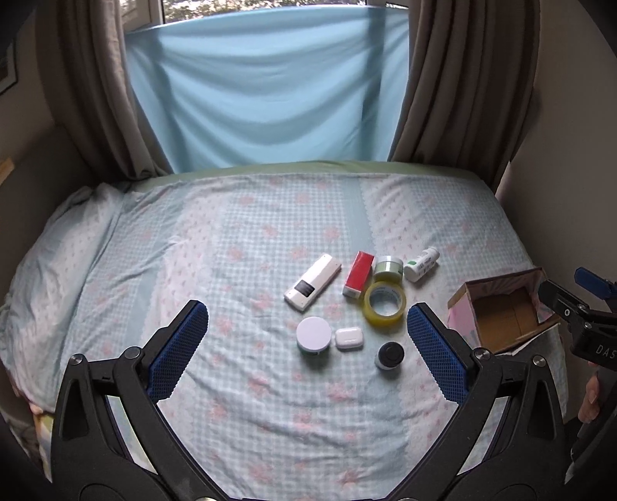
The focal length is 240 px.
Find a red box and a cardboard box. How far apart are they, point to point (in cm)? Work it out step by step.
Red box: pixel (361, 268), depth ≈ 53.6 cm
Cardboard box: pixel (498, 313), depth ≈ 45.2 cm
Difference across the image ≈ 39.7 cm
Depth difference = 53.6 − 45.2 = 8.4 cm
Straight-line distance = √(difference across the image² + depth difference²) = √(39.7² + 8.4²) = 40.6 cm
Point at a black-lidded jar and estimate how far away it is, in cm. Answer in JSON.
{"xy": [390, 353], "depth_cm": 40.3}
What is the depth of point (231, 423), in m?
0.34
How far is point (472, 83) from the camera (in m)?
0.60
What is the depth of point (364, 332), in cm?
47.8
